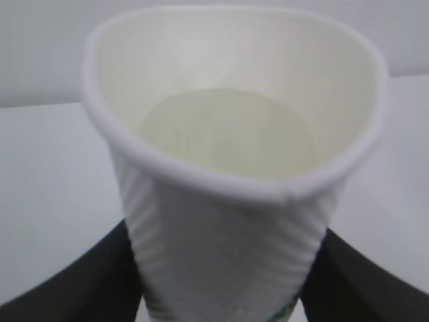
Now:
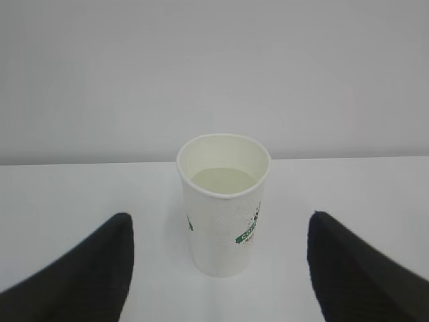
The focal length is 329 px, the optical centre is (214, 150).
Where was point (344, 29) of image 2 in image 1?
out of view
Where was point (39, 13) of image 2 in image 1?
out of view
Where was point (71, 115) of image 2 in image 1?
out of view
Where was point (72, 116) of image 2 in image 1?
out of view
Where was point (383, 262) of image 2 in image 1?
on the gripper
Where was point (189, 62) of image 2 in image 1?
out of view
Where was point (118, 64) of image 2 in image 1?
out of view
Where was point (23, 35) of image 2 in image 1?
out of view
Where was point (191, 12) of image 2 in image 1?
out of view
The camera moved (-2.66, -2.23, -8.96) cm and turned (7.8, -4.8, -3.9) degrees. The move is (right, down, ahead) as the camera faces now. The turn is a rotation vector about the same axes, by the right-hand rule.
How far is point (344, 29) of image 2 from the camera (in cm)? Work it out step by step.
In image 1: out of view, so can't triangulate
Estimated depth ≈ 39.5 cm
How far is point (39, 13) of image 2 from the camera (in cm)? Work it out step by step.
In image 1: out of view, so can't triangulate
Estimated depth ≈ 36.7 cm
